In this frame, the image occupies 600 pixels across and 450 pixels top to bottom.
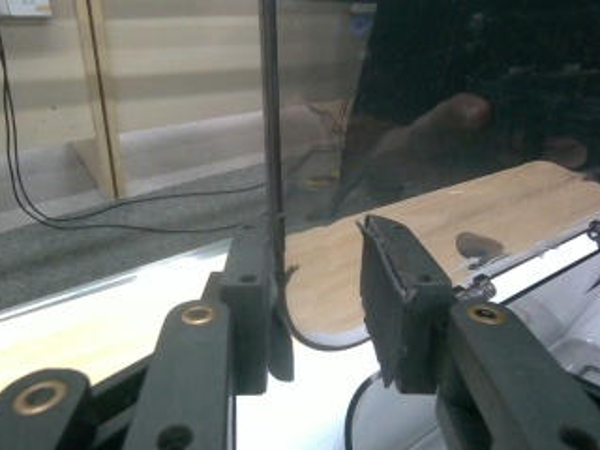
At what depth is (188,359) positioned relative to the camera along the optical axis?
6.0 cm

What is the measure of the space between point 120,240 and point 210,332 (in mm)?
1269

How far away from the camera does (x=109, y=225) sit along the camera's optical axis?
49.39 inches

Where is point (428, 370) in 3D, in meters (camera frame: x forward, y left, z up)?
(0.081, -0.025, -0.028)

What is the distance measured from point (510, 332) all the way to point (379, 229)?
4.3 centimetres

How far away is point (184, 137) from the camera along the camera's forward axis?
1.758m

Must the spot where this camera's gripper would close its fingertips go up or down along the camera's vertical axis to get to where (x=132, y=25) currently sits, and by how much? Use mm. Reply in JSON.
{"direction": "up", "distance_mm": 550}

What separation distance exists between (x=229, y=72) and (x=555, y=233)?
130.3cm

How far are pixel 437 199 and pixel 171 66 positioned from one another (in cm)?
123.9

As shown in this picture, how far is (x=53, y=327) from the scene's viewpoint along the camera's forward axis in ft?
0.746

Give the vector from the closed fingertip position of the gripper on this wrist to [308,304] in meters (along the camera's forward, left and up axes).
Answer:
(0.002, 0.002, -0.015)

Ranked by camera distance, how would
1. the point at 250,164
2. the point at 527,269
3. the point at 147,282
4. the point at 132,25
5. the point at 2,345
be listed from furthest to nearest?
1. the point at 250,164
2. the point at 132,25
3. the point at 147,282
4. the point at 2,345
5. the point at 527,269

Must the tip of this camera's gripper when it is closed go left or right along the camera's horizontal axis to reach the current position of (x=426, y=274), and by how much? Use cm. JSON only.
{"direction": "right", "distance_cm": 2.1}

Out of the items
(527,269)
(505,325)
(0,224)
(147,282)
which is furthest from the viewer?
(0,224)

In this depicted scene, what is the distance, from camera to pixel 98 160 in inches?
49.92

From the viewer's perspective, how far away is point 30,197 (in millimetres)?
1292

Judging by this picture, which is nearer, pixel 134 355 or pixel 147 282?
pixel 134 355

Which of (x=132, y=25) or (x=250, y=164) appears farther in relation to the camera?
(x=250, y=164)

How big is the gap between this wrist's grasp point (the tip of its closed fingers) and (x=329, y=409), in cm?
11.0

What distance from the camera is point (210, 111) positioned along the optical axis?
1.386 m

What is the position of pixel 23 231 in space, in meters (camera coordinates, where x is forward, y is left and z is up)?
(1.173, 0.829, -0.020)

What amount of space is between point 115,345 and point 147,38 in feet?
3.696

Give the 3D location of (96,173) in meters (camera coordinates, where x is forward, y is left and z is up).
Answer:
(1.353, 0.695, 0.176)

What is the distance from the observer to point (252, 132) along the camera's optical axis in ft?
6.222

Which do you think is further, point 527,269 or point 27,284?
point 27,284

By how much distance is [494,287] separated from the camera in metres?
0.136

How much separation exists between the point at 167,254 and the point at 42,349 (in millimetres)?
1030
